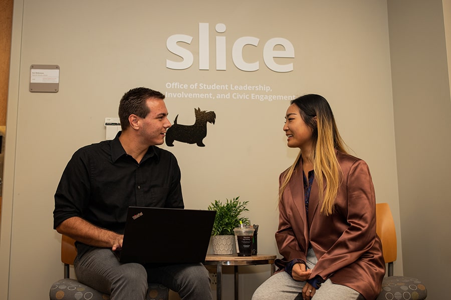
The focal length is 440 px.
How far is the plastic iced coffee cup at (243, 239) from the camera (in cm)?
269.5
